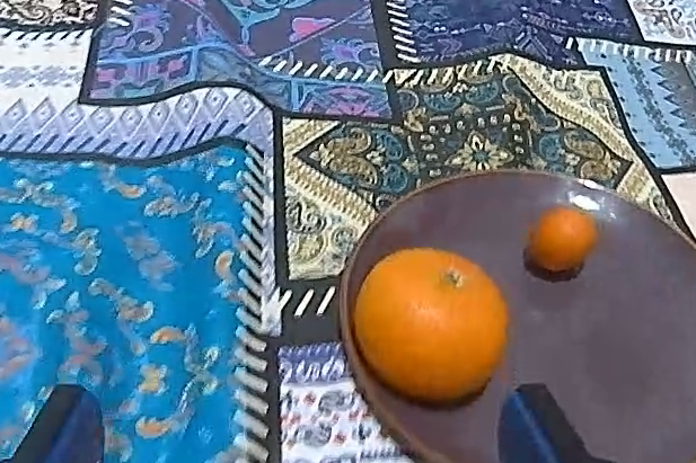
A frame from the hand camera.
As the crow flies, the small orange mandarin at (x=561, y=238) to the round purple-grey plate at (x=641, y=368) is 3 inches.
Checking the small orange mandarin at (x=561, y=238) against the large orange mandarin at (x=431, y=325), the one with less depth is the large orange mandarin.
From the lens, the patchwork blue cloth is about 12 inches away.
